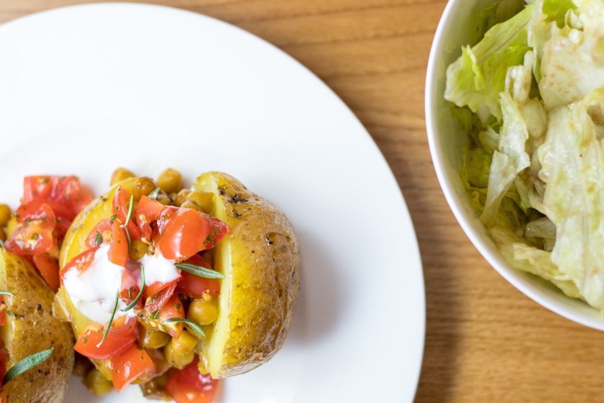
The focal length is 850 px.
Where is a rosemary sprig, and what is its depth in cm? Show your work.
Position in the image: (126, 223)
Opposite edges: (128, 254), (130, 195)
Span in the image = sqrt((130 - 128)^2 + (254 - 195)^2) = 59 px
Actual span ≈ 2.2 cm
Distance = focal length * actual span / span in the image = 850 * 2.2 / 59 = 31.7 cm
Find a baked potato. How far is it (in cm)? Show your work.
Position in the image: (215, 246)
Opposite edges: (61, 252), (296, 297)
Span in the image = sqrt((296 - 61)^2 + (297 - 252)^2) = 239 px
Actual span ≈ 9.0 cm
Distance = focal length * actual span / span in the image = 850 * 9.0 / 239 = 32.0 cm
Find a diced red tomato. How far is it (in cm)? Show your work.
Position in the image: (56, 193)
Opposite edges: (23, 183), (89, 202)
Span in the image = sqrt((89 - 23)^2 + (202 - 183)^2) = 69 px
Actual span ≈ 2.9 cm
Distance = focal length * actual span / span in the image = 850 * 2.9 / 69 = 35.7 cm
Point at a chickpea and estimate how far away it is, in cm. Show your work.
Position in the image: (180, 350)
Opposite edges: (170, 364), (191, 335)
Span in the image = sqrt((191 - 170)^2 + (364 - 335)^2) = 36 px
Actual span ≈ 1.4 cm
Distance = focal length * actual span / span in the image = 850 * 1.4 / 36 = 33.1 cm
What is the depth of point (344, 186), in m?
0.349
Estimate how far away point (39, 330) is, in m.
0.330
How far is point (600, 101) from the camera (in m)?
0.265
